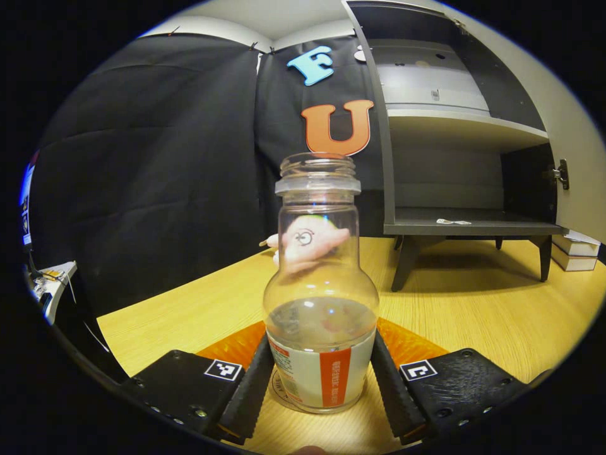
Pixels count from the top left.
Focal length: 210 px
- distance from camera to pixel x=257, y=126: 0.831 metres
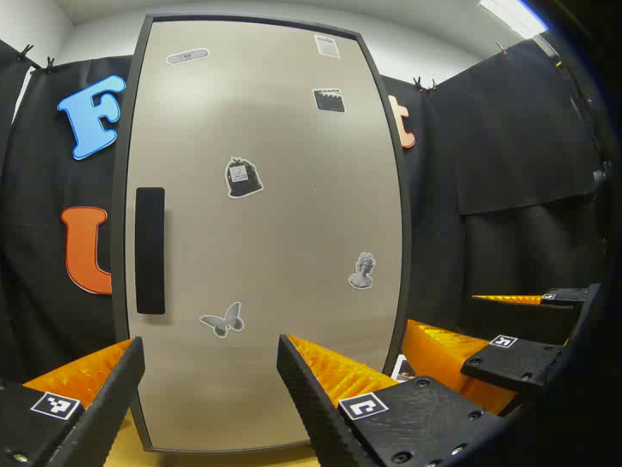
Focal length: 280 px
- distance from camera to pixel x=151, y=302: 0.241 metres
